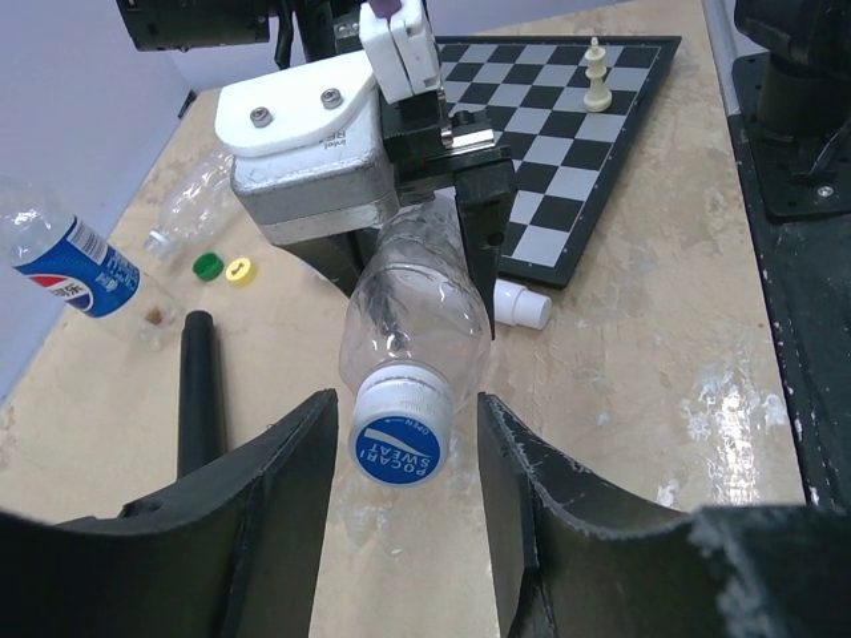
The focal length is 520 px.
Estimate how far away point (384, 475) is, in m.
0.153
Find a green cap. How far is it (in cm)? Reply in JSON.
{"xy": [208, 266], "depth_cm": 55.3}
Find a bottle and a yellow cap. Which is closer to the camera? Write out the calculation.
Bottle: at (415, 346), depth ≈ 17.2 cm
Yellow cap: at (241, 273), depth ≈ 52.0 cm
Compare the depths: 17.2 < 52.0
Closer to the camera: bottle
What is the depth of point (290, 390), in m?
0.434
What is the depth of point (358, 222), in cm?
14.7
